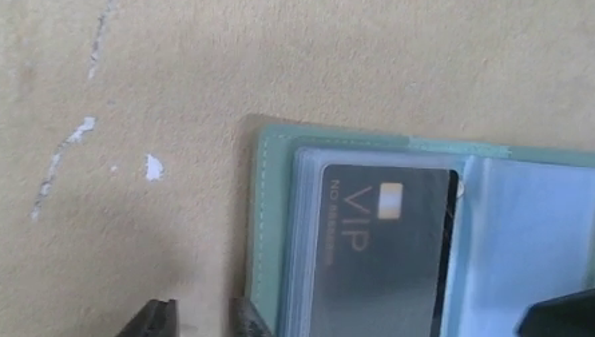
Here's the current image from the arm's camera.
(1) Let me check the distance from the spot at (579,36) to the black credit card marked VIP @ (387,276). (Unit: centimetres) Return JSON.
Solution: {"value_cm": 12.8}
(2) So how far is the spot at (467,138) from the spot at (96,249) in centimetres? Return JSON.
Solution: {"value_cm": 13.4}
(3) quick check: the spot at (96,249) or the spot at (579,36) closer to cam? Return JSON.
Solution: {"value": "spot at (96,249)"}
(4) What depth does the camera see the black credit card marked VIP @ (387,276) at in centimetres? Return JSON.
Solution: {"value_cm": 18.2}
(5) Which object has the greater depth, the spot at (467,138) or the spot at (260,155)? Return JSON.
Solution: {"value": "spot at (467,138)"}
